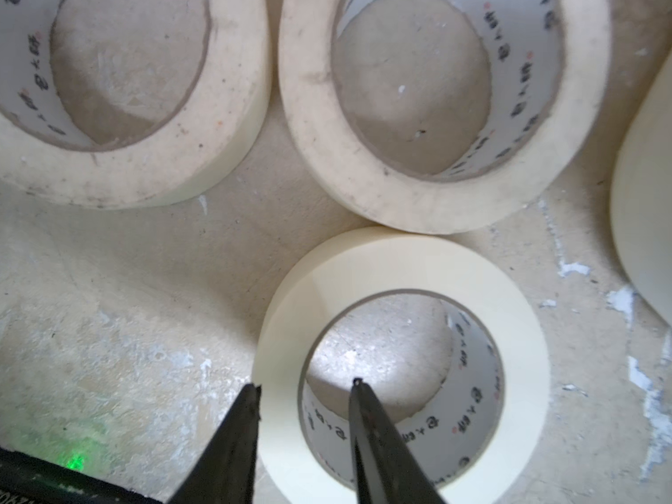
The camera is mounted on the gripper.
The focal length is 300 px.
- gripper line-up move for the fresh roll seen at (402, 261): 3.4 centimetres right, 3.0 centimetres up
- the fresh roll seen at (402, 261) range from camera: 10.9 centimetres
